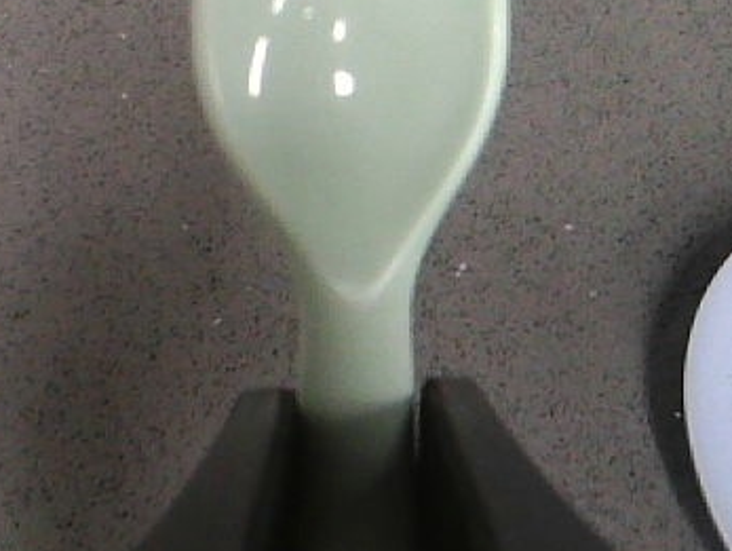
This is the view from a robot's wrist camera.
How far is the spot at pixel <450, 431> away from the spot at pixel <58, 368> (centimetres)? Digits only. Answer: 33.9
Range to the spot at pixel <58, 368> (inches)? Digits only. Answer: 16.4
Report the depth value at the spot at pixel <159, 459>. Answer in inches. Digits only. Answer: 15.9
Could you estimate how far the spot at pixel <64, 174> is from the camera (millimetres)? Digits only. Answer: 457
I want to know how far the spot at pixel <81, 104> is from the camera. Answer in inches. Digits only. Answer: 18.7
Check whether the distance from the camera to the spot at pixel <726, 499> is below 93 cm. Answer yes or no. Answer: Yes
